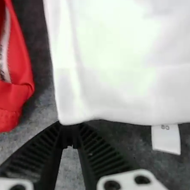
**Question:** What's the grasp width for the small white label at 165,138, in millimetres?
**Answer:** approximately 17 millimetres

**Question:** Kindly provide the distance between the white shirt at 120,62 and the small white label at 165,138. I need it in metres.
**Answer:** approximately 0.055 metres

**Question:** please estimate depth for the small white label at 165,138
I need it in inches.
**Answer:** approximately 4.8 inches

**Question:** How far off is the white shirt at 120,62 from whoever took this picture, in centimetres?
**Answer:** approximately 12.6 centimetres

